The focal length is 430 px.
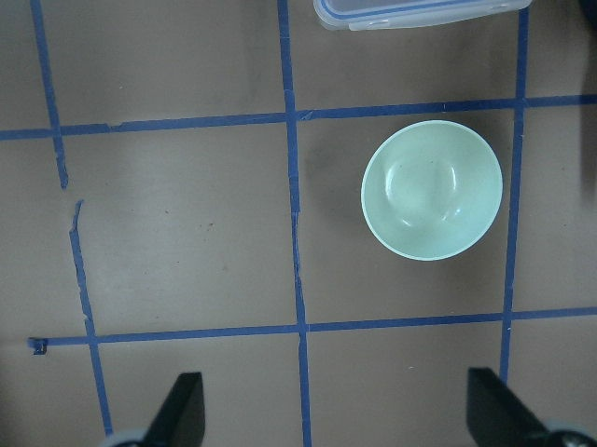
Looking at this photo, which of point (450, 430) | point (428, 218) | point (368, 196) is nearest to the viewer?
point (368, 196)

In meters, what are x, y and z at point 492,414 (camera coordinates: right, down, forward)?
(0.056, 0.056, 0.126)

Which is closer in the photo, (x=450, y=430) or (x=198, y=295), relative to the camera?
(x=198, y=295)

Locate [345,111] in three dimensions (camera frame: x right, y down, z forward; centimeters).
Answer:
(4.7, -11.6, 44.9)

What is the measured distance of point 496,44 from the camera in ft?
1.426

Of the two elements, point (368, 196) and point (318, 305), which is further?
point (318, 305)

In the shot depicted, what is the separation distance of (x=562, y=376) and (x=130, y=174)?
0.555m

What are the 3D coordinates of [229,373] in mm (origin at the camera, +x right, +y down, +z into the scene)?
(-84, 180, 518)

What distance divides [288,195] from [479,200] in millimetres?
195

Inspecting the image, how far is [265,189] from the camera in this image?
0.467 meters

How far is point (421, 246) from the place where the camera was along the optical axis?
0.441 m

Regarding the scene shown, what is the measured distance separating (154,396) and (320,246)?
0.900 feet

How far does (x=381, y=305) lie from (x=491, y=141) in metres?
0.216

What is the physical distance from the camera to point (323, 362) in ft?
1.691

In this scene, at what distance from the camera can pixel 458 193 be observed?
45.4cm

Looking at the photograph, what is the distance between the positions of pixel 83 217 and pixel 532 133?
48.8 cm

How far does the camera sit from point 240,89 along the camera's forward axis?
0.443 meters

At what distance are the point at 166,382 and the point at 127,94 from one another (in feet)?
1.091

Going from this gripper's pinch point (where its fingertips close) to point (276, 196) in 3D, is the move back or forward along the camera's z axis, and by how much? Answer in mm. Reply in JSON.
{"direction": "forward", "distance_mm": 309}

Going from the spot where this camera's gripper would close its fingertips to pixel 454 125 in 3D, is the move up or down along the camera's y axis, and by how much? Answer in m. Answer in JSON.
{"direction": "up", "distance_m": 0.148}

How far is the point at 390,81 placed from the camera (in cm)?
44.2

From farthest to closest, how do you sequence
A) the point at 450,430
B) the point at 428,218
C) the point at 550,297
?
the point at 450,430 > the point at 550,297 > the point at 428,218

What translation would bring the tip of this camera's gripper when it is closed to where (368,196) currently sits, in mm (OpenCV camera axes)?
(56, -85, 272)

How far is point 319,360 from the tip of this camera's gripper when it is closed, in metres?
0.370

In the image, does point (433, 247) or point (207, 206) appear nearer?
point (433, 247)

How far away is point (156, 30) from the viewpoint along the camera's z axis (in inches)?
16.92

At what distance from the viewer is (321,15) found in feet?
1.201
